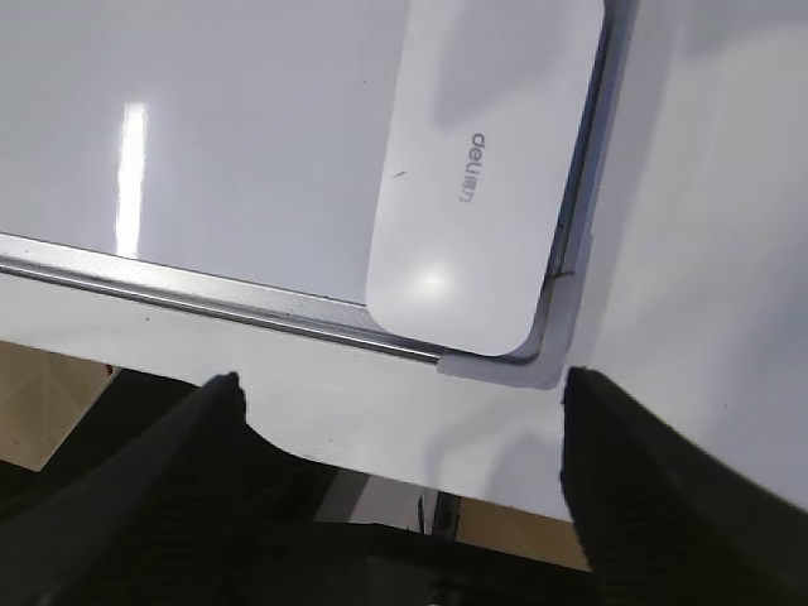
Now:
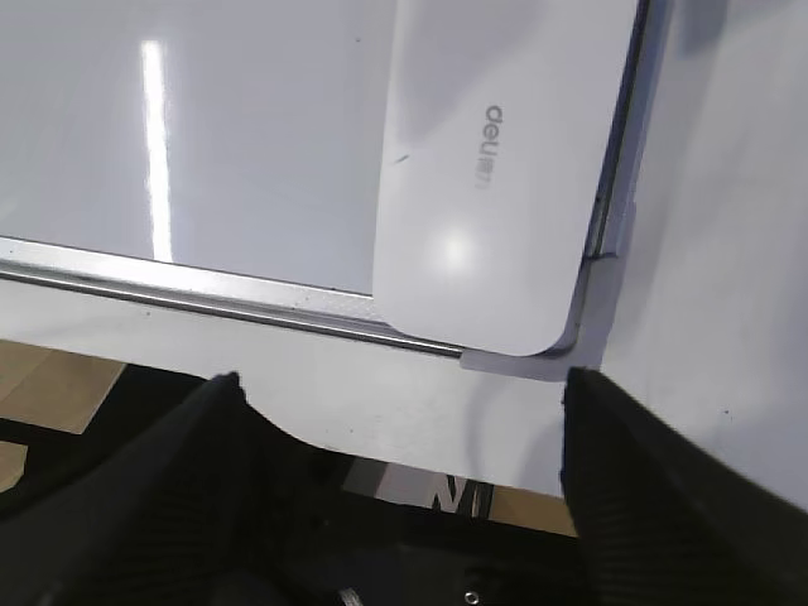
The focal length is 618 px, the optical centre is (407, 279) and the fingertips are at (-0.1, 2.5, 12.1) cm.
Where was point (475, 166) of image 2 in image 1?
[461, 183]
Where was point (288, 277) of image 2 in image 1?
[284, 284]
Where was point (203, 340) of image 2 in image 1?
[203, 345]
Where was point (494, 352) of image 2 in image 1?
[470, 353]
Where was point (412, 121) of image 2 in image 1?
[411, 141]
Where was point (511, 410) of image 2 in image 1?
[486, 419]
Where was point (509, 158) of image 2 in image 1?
[491, 178]
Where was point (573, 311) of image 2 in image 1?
[538, 319]
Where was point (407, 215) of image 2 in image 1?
[401, 221]
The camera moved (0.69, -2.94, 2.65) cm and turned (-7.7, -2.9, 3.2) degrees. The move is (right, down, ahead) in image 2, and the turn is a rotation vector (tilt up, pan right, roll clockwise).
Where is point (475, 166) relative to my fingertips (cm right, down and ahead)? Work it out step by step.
Same point in image 1: (461, 183)
Lens distortion: small
Corrected for the turn = (461, 183) rotated by (7.7, 2.9, -3.2) degrees = (487, 91)
Parallax in y = 91 − 166 = -75 px
Pixels from centre = 91 − 279 = -188 px
Depth = (focal length × move down − pixels from centre × move ahead) / parallax = (618 × (-2.94) − (-188) × 2.65) / (-75) = (-1816.92 − (-498.2)) / (-75) = -1318.72 / (-75) = 17.6 cm
Right of the camera = (x − centre x) × depth / focal length = (475 − 407) × 17.6 / 618 = 1.9 cm
Down from the camera = (y − centre y) × depth / focal length = (166 − 279) × 17.6 / 618 = -3.2 cm
From the fingertips = (right, down, depth) − fingertips = (1.9, -3.2, 17.6) − (-0.1, 2.5, 12.1) = (2.0, -5.7, 5.5) cm
Between the fingers? no
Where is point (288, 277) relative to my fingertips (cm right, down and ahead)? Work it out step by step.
Same point in image 1: (284, 284)
Lens distortion: small
Corrected for the turn = (284, 284) rotated by (7.7, 2.9, -3.2) degrees = (314, 207)
Parallax in y = 207 − 277 = -70 px
Pixels from centre = 207 − 279 = -72 px
Depth = (focal length × move down − pixels from centre × move ahead) / parallax = (618 × (-2.94) − (-72) × 2.65) / (-70) = (-1816.92 − (-190.8)) / (-70) = -1626.12 / (-70) = 23.2 cm
Right of the camera = (x − centre x) × depth / focal length = (288 − 407) × 23.2 / 618 = -4.5 cm
Down from the camera = (y − centre y) × depth / focal length = (277 − 279) × 23.2 / 618 = -0.1 cm
From the fingertips = (right, down, depth) − fingertips = (-4.5, -0.1, 23.2) − (-0.1, 2.5, 12.1) = (-4.4, -2.6, 11.1) cm
Between the fingers? no
